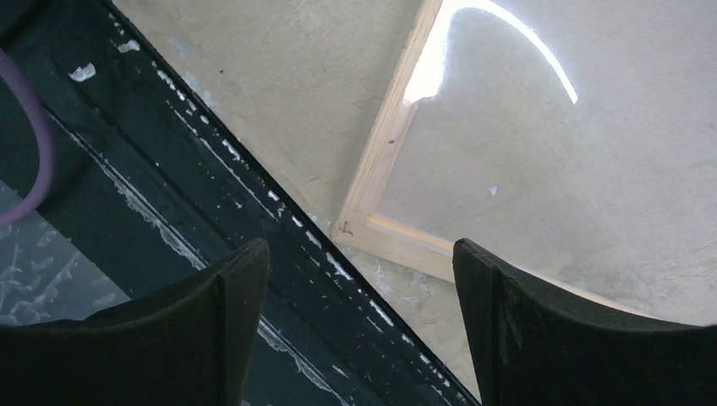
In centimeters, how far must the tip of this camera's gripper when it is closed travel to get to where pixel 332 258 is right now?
8.4

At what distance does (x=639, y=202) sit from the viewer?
232mm

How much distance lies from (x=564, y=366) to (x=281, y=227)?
180 mm

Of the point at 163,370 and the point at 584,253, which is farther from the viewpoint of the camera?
the point at 584,253

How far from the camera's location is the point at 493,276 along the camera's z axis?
10.4 centimetres

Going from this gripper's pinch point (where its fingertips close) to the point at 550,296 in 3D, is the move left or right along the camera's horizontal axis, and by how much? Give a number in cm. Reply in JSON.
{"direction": "right", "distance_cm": 4.6}

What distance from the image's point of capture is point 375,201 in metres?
0.224

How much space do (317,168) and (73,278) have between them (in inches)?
6.38

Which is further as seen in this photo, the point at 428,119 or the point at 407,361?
the point at 407,361

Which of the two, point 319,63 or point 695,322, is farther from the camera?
point 695,322

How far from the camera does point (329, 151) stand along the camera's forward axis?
217 mm

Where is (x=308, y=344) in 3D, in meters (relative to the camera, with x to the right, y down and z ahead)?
(-0.037, 0.088, 0.238)

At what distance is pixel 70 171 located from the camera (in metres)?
0.205

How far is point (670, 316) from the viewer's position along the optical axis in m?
0.252

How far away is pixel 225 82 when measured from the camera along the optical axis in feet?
0.674

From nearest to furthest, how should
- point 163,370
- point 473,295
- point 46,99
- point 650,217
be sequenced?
point 163,370 < point 473,295 < point 46,99 < point 650,217

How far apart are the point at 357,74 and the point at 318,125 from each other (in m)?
0.036

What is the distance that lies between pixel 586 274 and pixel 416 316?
11.6 cm

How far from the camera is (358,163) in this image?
0.219 meters

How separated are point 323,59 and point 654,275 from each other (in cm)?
25.6

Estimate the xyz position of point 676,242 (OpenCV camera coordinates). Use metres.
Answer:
(0.206, 0.022, 0.240)

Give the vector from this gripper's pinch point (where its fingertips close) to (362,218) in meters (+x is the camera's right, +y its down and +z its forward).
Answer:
(0.000, -0.009, 0.076)

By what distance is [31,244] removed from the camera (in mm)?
213

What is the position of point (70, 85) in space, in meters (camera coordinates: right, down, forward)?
(-0.161, -0.068, 0.198)

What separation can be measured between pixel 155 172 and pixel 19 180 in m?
0.074

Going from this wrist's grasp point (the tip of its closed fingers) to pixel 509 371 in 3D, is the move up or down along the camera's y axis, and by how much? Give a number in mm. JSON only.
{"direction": "down", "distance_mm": 26}

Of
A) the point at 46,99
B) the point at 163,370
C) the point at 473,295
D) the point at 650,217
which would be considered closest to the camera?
the point at 163,370
